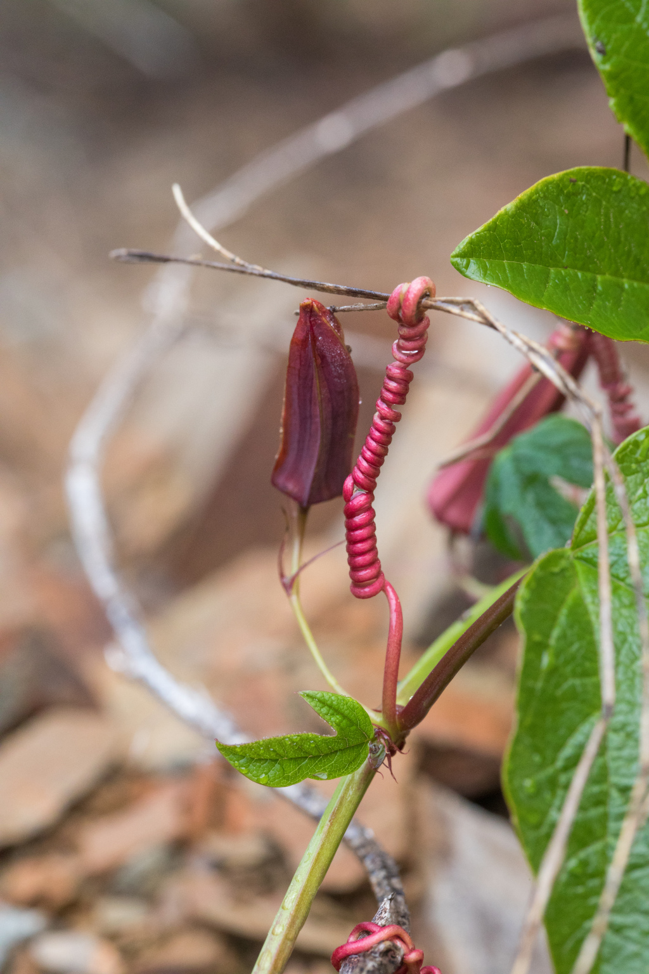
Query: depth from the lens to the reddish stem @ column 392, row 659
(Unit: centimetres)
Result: 7.8
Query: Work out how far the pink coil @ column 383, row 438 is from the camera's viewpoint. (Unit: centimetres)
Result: 7.8
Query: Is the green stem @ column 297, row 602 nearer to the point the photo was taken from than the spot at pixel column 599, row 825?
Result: Nope
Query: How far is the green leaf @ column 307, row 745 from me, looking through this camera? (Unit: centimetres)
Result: 7.3
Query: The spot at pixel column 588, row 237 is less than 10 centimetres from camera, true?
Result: Yep
